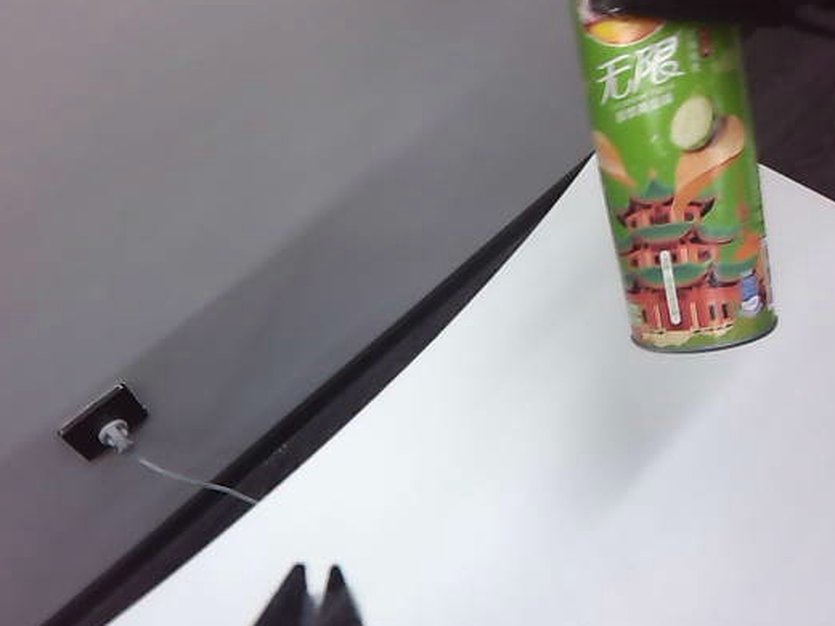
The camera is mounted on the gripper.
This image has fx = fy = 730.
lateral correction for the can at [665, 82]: right
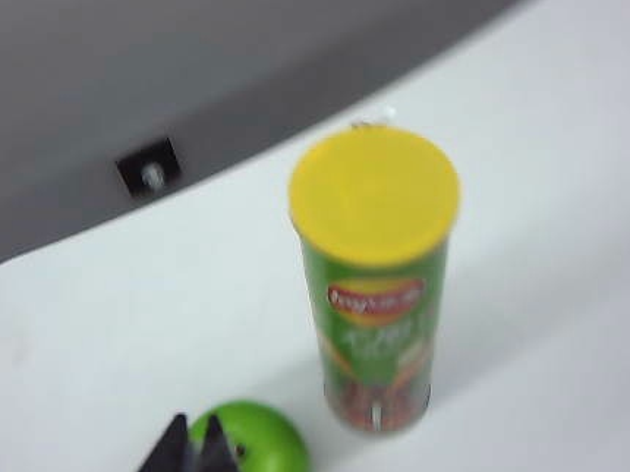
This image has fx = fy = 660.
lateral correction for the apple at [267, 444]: right
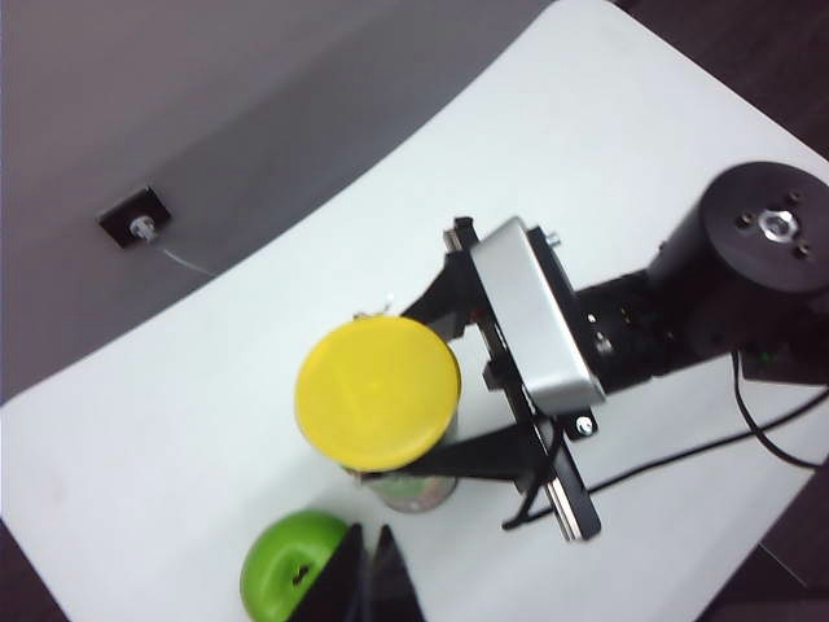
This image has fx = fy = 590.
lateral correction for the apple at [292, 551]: left
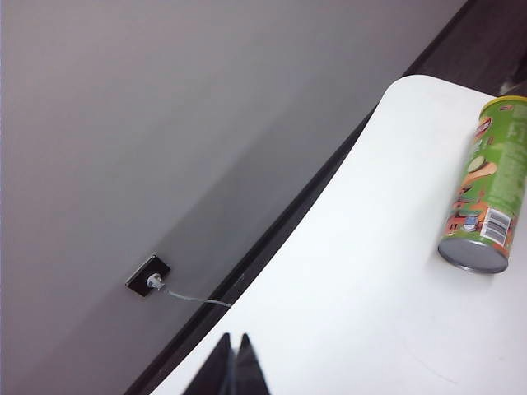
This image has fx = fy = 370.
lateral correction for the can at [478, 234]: right
